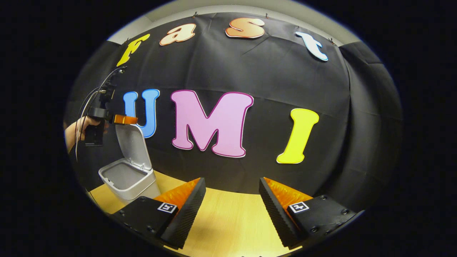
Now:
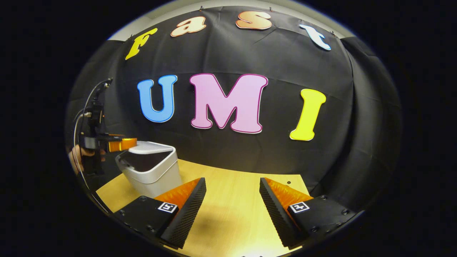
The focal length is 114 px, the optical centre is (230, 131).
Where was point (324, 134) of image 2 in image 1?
[315, 155]
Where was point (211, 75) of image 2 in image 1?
[192, 92]
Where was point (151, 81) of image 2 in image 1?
[136, 94]
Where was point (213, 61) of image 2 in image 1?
[196, 76]
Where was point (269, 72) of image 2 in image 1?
[256, 89]
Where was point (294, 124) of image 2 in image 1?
[281, 147]
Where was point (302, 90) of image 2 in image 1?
[292, 110]
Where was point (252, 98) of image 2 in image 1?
[235, 120]
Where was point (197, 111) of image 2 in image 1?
[178, 131]
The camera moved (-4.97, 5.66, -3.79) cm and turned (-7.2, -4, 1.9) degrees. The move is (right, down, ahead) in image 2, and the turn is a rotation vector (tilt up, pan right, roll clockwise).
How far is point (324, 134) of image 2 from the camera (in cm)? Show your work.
Same point in image 1: (315, 155)
Lens distortion: too large to triangulate
Depth by eye: about 50.1 cm
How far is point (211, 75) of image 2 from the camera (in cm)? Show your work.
Same point in image 1: (192, 92)
Lens distortion: too large to triangulate
Depth by eye: about 47.2 cm
